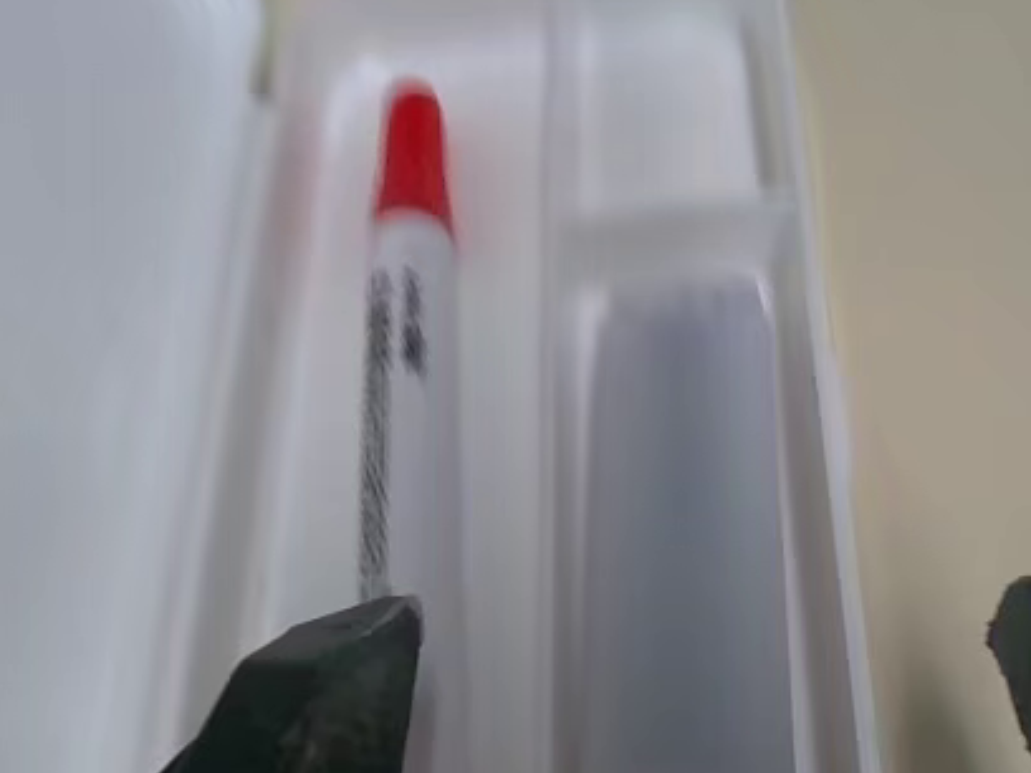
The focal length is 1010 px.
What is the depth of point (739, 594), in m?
0.134
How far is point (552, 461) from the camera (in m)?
0.145
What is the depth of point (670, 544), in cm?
13.8
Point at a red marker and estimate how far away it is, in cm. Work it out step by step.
Position in the image: (413, 526)
Edge pixels: (361, 474), (457, 471)
Size in the image = sqrt((457 - 361)^2 + (474 - 471)^2) = 96 px
True size ≈ 1.4 cm
Depth = focal length * true size / size in the image = 1010 * 1.4 / 96 = 14.7 cm
